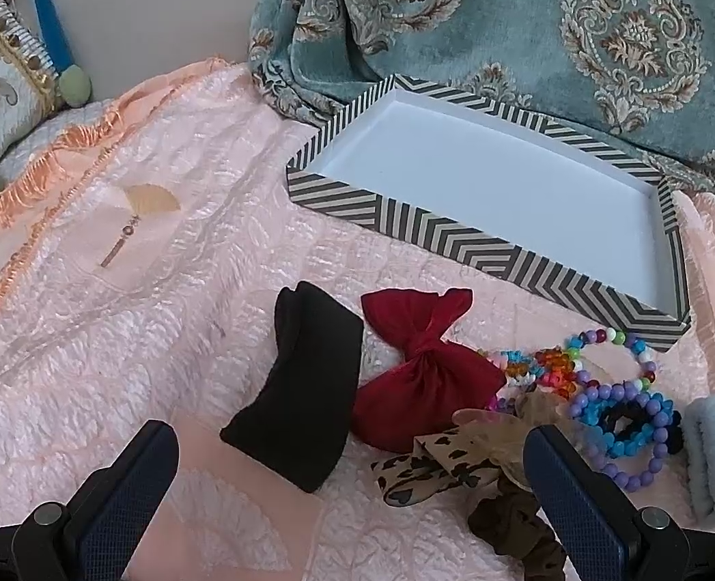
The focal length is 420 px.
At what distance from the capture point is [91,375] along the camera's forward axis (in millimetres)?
204

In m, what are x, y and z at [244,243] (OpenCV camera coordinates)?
(-0.078, -0.033, 0.282)

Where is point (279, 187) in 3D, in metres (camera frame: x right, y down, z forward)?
(-0.063, -0.084, 0.333)

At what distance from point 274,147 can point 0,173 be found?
0.420 m

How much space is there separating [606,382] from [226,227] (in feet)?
0.922

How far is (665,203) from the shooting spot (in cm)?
33.6

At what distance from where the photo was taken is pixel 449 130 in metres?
0.426

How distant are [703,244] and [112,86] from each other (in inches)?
34.10

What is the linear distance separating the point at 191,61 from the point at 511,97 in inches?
18.21

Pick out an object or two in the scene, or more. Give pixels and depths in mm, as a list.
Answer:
- striped box (499,250): 276 mm

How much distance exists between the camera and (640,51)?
370 millimetres

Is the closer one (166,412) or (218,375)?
(166,412)

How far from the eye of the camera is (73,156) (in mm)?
367

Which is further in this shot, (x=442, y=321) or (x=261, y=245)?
(x=261, y=245)

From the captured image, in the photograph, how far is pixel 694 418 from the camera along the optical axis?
0.184 metres

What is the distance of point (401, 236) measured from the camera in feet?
1.018

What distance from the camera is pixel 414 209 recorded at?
28.7 centimetres

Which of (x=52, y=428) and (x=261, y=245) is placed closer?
(x=52, y=428)
